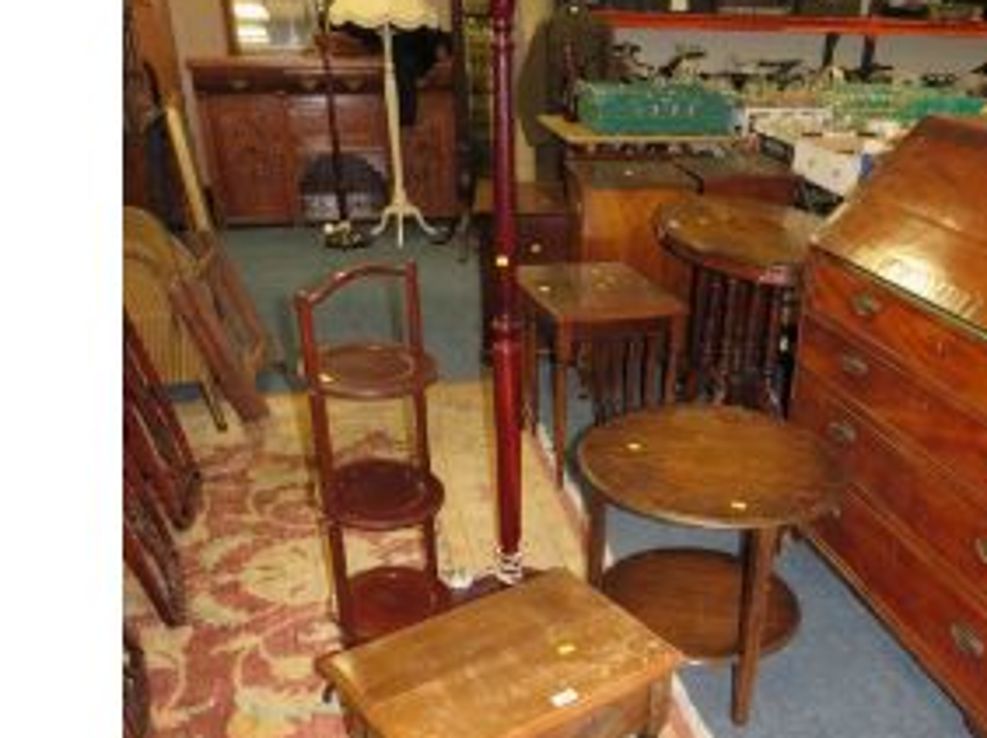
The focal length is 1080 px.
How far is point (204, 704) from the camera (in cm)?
229.9
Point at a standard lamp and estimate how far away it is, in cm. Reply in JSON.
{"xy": [386, 12], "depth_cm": 459.2}
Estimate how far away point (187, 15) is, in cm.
501.7
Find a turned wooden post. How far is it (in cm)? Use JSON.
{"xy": [505, 246], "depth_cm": 206.0}
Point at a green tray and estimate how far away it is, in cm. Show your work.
Location: (656, 110)
Opposite edges: (579, 106), (733, 113)
Size in the image = sqrt((733 - 579)**2 + (113 - 106)**2) = 154 px
Physical size ~ 54.0 cm
Distance = focal length * physical size / size in the image = 1080 * 54.0 / 154 = 378.7 cm
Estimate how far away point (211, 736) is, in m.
2.226
